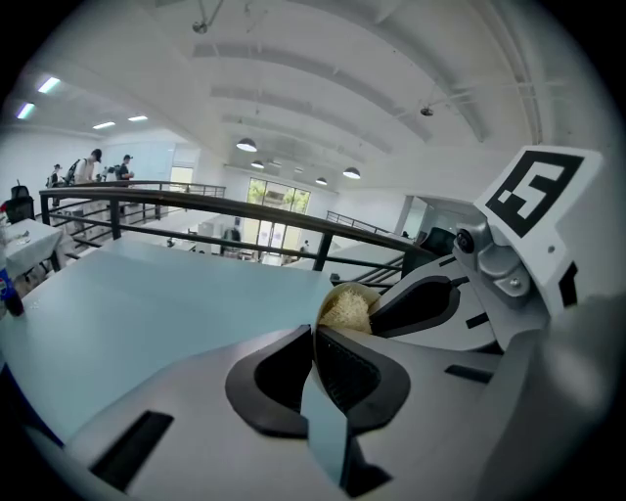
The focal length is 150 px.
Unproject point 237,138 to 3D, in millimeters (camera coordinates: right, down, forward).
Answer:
(-3019, -4675, 4854)

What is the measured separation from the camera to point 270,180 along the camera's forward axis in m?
6.455

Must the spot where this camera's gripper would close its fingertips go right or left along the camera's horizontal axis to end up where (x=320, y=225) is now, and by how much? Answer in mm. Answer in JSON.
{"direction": "right", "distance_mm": 51}

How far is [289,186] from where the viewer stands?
6.652 metres

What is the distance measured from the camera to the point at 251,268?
67.0 centimetres

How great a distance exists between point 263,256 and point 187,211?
3.470 metres

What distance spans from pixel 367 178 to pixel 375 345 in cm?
623.2

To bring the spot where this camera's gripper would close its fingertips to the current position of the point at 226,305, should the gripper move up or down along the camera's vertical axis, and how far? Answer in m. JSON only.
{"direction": "down", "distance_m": 0.118}

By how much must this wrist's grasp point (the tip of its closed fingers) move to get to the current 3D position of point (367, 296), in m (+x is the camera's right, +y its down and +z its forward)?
(0.049, -0.008, 0.028)

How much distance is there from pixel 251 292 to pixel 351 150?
5.743 meters

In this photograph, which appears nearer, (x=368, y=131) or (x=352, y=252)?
(x=352, y=252)

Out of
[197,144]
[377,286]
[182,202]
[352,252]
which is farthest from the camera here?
[197,144]

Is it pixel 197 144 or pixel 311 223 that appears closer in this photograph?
pixel 311 223

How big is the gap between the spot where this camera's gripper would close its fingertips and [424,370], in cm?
7.9

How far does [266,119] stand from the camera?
370.2 centimetres

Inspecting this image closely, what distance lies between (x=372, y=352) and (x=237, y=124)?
21.360 ft

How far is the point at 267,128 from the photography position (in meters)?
4.147

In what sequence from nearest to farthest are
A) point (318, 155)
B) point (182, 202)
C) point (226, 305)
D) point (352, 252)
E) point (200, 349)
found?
point (200, 349), point (226, 305), point (182, 202), point (352, 252), point (318, 155)

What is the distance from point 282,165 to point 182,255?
22.539ft

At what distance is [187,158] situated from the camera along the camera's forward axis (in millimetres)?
3810

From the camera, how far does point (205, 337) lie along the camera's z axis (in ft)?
0.950

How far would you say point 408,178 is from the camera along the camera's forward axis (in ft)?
11.769

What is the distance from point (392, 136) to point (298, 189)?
14.963 ft

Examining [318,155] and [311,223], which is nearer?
[311,223]

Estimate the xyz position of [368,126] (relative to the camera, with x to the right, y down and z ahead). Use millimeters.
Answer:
(1578, -3406, 3166)

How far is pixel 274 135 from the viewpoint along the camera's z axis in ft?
14.810

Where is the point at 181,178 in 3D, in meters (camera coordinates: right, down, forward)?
(-4.593, -2.602, 3.948)
